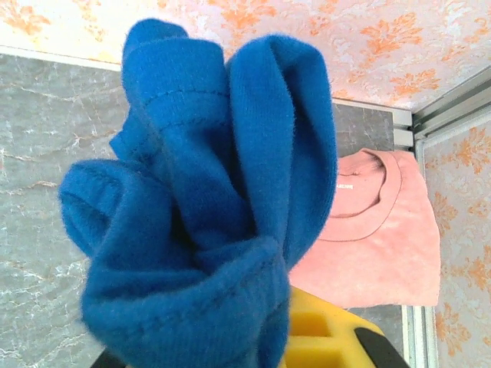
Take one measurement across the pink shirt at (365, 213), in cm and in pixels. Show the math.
Physical size ≈ 17.1 cm
Opposite edges: (365, 149), (365, 307)
Apparent size = 307 − 149 = 158 px
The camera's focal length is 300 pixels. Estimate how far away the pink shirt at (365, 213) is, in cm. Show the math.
Depth = focal length × physical size / apparent size = 300 × 17.1 / 158 = 32.5 cm
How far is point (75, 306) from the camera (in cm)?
27.4
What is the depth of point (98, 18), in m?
0.281
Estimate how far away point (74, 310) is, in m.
0.273
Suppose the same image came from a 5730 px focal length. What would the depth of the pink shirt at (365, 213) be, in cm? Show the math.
Depth = focal length × physical size / apparent size = 5730 × 17.1 / 158 = 620.1 cm
